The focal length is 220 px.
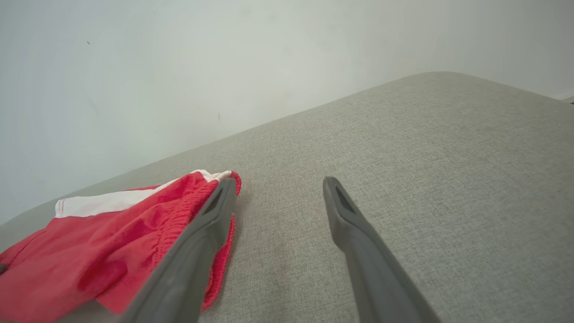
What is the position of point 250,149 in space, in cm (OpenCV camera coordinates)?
(-5.8, -4.4, 32.9)

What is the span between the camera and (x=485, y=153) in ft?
0.644

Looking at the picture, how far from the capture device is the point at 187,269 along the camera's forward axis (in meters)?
0.066

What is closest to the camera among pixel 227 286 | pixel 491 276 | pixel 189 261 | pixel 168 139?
pixel 189 261

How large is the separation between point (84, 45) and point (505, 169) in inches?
30.35

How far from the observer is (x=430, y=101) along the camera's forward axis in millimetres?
297

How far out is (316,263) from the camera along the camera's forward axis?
0.527ft

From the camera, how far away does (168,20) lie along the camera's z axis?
1.522 feet

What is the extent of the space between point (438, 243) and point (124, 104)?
0.699 metres

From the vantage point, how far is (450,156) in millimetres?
203

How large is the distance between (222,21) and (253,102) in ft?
0.608

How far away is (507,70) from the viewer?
22.38 inches

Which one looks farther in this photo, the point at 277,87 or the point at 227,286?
the point at 277,87

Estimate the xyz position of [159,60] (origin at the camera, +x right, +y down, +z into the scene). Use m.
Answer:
(-0.303, -0.277, 0.503)

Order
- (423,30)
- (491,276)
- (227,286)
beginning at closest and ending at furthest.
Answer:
(491,276) < (227,286) < (423,30)

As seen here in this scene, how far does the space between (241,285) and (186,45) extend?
0.543m

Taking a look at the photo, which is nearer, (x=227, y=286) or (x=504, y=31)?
(x=227, y=286)

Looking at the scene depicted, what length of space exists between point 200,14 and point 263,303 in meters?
0.568

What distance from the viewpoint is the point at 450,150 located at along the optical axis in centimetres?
21.0

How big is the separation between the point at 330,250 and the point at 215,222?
107mm

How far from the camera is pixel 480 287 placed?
4.84 inches

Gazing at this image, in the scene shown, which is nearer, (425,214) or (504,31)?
(425,214)

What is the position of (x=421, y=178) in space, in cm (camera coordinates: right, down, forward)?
(11.7, 0.0, 19.2)
